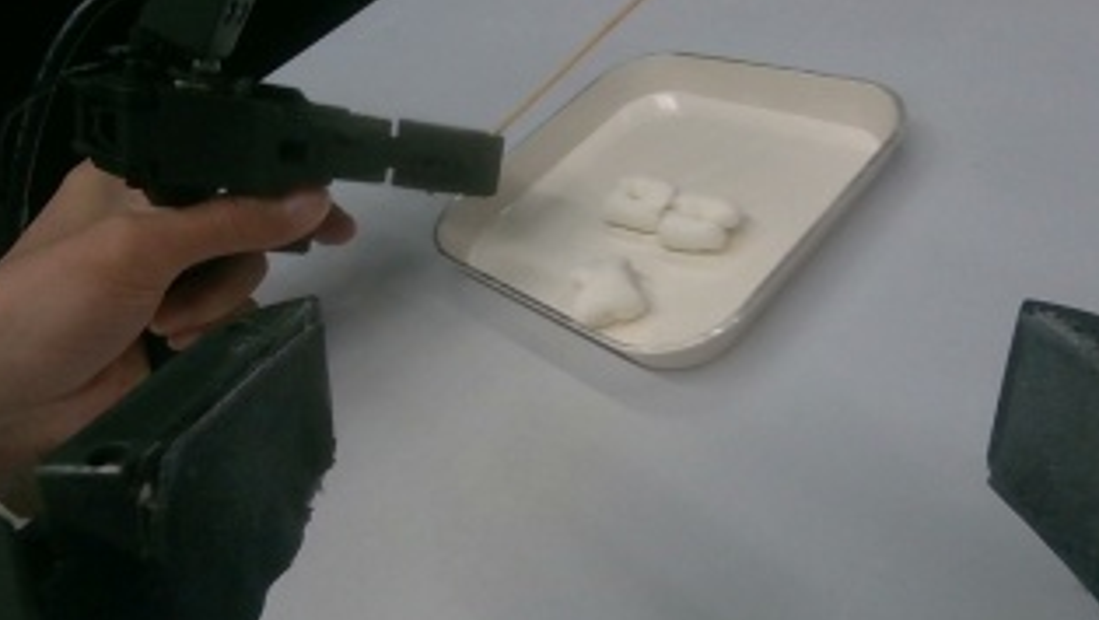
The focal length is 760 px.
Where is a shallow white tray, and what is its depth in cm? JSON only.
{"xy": [771, 138], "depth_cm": 31.7}
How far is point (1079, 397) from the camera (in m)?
0.077
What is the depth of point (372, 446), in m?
0.270
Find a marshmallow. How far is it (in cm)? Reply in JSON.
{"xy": [607, 292], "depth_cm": 26.6}
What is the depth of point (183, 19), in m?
0.242
